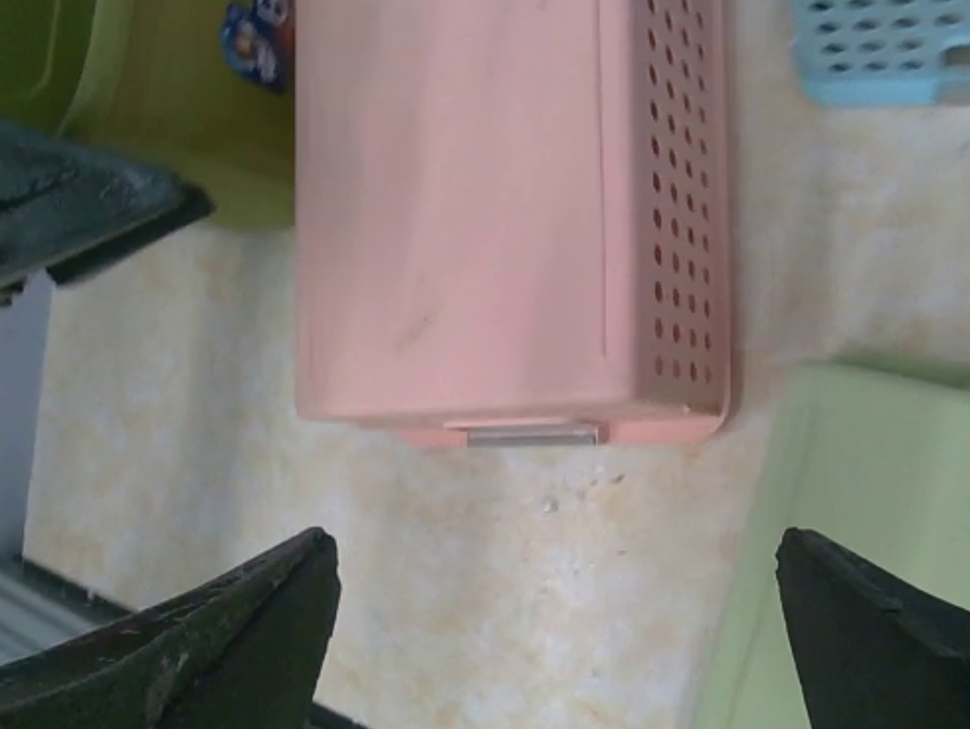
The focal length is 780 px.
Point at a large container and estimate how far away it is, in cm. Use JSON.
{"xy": [513, 125], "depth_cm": 31.9}
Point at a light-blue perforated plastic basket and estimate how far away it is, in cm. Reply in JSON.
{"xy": [895, 30], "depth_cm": 29.5}
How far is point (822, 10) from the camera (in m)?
0.292
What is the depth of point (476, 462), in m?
0.441
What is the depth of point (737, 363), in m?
0.370
